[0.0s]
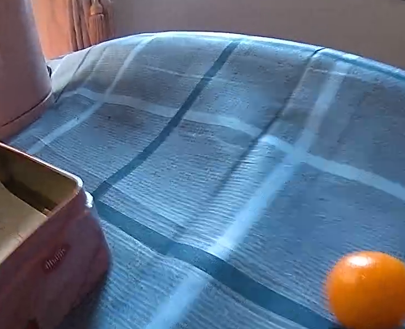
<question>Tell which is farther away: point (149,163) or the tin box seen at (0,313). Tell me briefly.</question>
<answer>point (149,163)</answer>
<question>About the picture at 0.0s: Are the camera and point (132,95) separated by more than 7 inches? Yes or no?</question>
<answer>yes</answer>
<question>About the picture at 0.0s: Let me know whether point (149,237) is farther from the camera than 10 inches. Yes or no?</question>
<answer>no</answer>
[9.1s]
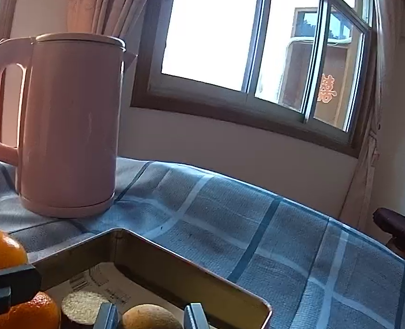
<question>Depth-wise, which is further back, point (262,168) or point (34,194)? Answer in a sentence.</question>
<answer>Point (262,168) is the more distant one.</answer>
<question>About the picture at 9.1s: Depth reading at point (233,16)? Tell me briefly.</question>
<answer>About 52 inches from the camera.</answer>
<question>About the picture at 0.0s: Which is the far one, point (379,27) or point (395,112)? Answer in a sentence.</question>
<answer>Point (379,27) is more distant.</answer>
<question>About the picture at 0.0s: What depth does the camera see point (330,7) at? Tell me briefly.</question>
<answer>Close to 50 inches.</answer>
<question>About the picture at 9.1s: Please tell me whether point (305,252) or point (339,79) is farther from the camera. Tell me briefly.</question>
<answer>point (339,79)</answer>
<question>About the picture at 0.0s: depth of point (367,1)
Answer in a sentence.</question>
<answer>That's 51 inches.</answer>
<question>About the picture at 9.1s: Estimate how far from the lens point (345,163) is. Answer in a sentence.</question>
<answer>The camera is 80 inches from point (345,163).</answer>
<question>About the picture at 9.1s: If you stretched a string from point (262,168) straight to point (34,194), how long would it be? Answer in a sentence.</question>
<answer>That's roughly 54 inches.</answer>
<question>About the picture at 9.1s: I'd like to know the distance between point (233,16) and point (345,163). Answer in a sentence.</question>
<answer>I get 52 inches.</answer>
